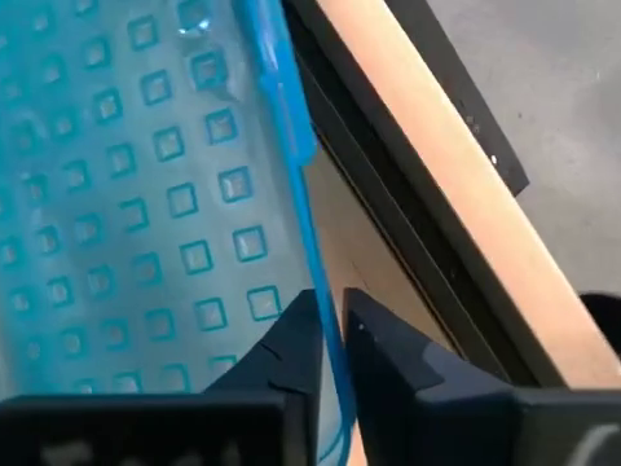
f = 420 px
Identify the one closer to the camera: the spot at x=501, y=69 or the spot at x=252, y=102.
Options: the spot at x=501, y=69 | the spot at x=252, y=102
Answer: the spot at x=252, y=102
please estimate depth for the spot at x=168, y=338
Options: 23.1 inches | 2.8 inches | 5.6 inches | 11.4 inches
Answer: 5.6 inches
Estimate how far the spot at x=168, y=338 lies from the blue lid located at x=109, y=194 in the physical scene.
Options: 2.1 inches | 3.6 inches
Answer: 2.1 inches
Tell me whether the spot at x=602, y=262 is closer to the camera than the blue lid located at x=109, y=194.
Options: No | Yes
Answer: No
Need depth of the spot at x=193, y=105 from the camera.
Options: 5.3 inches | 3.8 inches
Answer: 5.3 inches
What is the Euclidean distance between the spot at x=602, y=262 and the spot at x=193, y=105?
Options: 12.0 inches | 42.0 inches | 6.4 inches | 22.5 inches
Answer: 42.0 inches
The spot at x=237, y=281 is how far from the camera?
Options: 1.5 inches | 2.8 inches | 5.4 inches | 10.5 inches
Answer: 5.4 inches
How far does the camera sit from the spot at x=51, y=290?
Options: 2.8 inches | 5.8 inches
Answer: 5.8 inches
